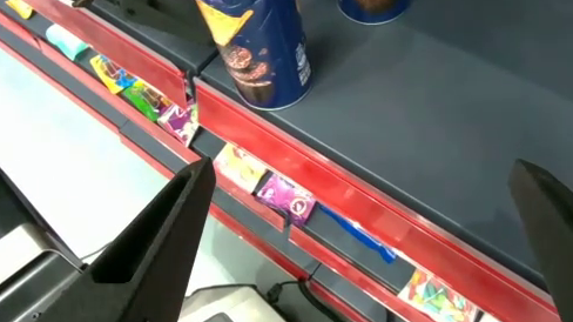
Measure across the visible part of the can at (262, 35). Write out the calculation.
Real span ≈ 5.5 cm
Opposite edges: (216, 44), (300, 28)
Span in the image = sqrt((300 - 216)^2 + (44 - 28)^2) = 86 px
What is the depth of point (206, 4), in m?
0.216
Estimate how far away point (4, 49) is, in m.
1.628
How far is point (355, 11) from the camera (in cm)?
33.5
